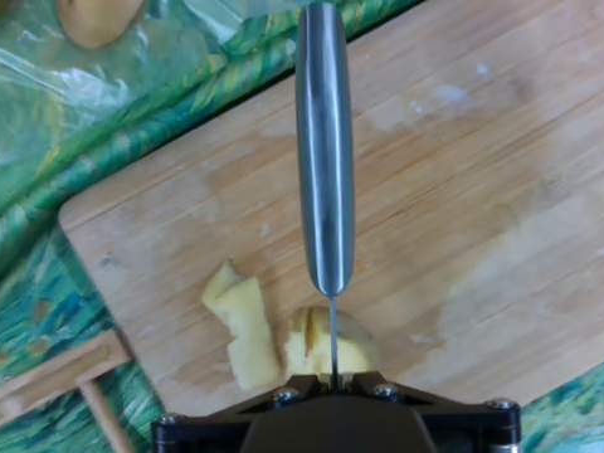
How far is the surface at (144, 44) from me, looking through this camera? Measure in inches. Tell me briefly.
The surface at (144, 44) appears at a camera distance of 13.2 inches.
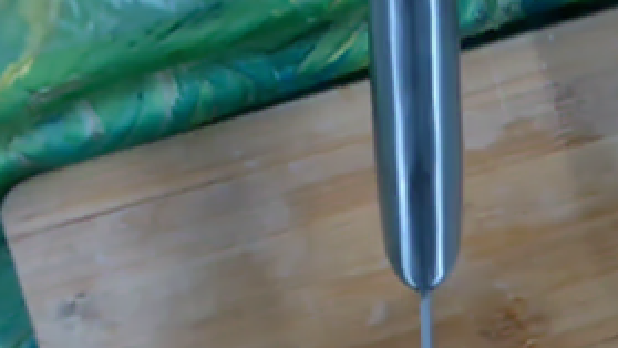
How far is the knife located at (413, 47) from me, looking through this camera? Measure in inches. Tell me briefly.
The knife located at (413, 47) appears at a camera distance of 6.6 inches.
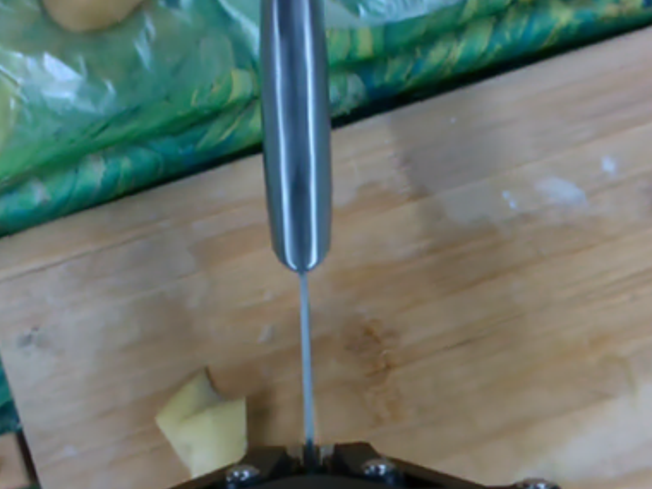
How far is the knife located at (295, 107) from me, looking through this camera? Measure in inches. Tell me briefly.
The knife located at (295, 107) appears at a camera distance of 6.6 inches.
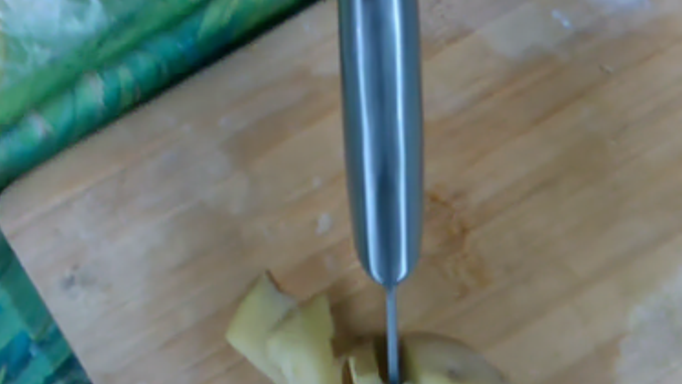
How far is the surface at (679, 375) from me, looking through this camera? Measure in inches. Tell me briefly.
The surface at (679, 375) appears at a camera distance of 11.1 inches.
